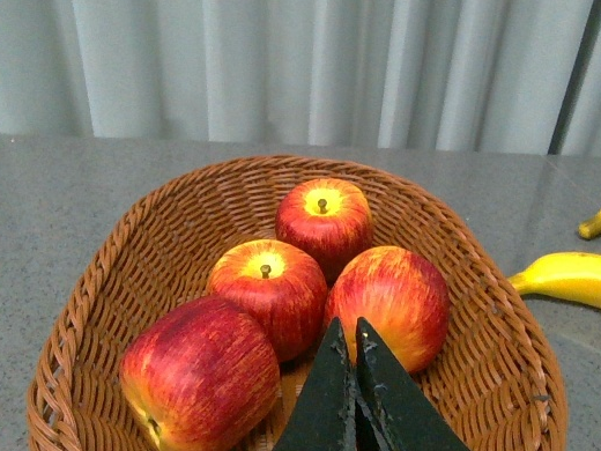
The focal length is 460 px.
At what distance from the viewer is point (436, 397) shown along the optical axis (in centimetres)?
25.3

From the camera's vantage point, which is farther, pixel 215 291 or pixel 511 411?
pixel 215 291

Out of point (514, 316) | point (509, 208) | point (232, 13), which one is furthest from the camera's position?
point (232, 13)

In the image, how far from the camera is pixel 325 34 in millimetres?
570

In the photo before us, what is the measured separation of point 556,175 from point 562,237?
0.166m

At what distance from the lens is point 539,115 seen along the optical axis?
2.024 ft

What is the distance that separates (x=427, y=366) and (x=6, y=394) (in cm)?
24.1

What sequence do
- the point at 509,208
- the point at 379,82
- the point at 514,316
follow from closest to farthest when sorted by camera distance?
the point at 514,316
the point at 509,208
the point at 379,82

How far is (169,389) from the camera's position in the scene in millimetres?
187

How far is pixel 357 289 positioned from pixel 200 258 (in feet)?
0.542

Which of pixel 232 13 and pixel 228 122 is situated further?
pixel 228 122

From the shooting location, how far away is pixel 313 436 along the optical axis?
0.065 meters

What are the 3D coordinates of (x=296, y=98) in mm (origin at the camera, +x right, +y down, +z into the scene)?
(-6, -175, 641)

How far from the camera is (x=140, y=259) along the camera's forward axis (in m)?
0.304

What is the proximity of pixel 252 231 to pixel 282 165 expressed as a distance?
0.063 metres

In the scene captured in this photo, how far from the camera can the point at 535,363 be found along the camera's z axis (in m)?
0.206

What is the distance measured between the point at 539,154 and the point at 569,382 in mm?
434

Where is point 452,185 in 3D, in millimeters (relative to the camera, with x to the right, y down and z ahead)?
(176, -46, 535)

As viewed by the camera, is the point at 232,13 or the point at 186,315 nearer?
the point at 186,315

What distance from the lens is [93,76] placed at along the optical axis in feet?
1.966

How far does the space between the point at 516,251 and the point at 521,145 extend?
0.948 feet

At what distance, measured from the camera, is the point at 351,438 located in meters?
0.070

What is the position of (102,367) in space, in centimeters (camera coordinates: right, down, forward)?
(-9.8, 7.0, 22.6)
